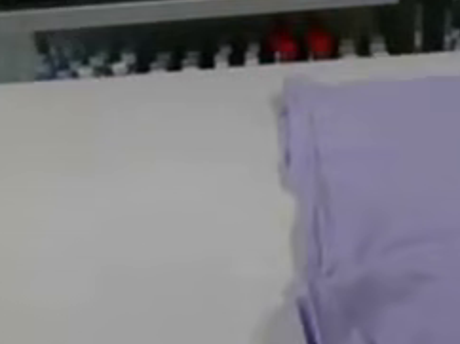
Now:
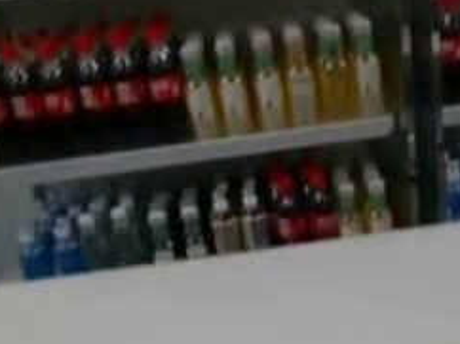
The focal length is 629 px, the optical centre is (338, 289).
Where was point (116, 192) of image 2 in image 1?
[118, 50]
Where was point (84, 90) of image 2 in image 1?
out of view
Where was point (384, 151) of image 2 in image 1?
[394, 27]
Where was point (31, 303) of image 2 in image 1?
[9, 97]
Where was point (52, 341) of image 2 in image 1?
[24, 125]
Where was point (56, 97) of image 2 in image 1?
out of view
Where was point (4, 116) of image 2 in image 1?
out of view
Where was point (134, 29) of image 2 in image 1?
out of view
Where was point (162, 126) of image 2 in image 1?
out of view
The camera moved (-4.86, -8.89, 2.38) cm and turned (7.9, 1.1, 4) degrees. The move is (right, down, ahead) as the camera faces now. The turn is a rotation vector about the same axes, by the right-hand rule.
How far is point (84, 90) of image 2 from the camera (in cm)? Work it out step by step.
In image 1: out of view, so can't triangulate
Estimated depth ≈ 127.4 cm
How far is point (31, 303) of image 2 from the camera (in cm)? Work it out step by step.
In image 1: (9, 97)
Lens distortion: small
Corrected for the turn = (9, 97) rotated by (-7.9, -1.1, -4) degrees = (-6, 210)
Parallax in y = 210 - 303 = -93 px
Pixels from centre = 210 - 289 = -79 px
Depth = (focal length · move down - pixels from centre · move ahead) / parallax = (629 · (-8.89) - (-79) · 2.38) / (-93) = (-5591.81 - (-188.02)) / (-93) = -5403.79 / (-93) = 58.1 cm
